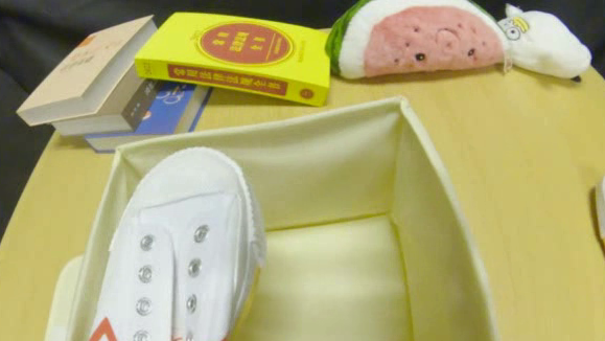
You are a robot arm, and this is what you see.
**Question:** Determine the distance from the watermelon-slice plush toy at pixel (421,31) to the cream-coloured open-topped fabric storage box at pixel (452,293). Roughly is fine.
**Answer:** ~40 cm

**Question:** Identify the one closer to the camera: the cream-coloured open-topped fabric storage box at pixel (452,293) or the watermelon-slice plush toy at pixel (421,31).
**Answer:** The cream-coloured open-topped fabric storage box

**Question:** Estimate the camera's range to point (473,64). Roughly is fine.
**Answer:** ~46 cm

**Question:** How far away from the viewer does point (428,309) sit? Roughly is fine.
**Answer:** ~19 cm

